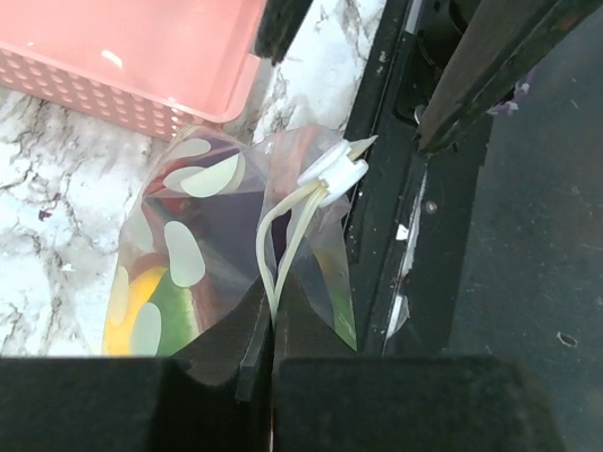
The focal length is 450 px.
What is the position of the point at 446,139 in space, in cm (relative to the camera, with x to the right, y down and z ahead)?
(3.4, -2.1, 10.6)

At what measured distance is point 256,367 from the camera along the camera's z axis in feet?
0.240

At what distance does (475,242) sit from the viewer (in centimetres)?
45.2

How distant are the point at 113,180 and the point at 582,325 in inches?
19.05

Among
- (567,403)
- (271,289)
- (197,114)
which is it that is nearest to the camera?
(271,289)

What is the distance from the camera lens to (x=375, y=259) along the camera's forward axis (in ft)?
1.372

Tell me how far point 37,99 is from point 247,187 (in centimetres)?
28.3

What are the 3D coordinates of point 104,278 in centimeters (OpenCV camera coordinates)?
(-15.4, 4.1, 34.6)

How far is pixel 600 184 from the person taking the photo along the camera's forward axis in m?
0.522

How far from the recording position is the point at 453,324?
42.2 cm

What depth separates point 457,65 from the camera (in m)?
0.107

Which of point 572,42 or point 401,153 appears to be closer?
point 401,153

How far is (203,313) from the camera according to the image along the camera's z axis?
177mm

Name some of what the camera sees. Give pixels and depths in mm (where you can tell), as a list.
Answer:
- white slider (331, 169): 106 mm
- pale zipper (282, 237)

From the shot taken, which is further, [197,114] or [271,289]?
[197,114]

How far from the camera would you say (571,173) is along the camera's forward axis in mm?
513

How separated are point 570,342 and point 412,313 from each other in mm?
186

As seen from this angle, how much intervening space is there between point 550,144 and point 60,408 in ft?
1.912
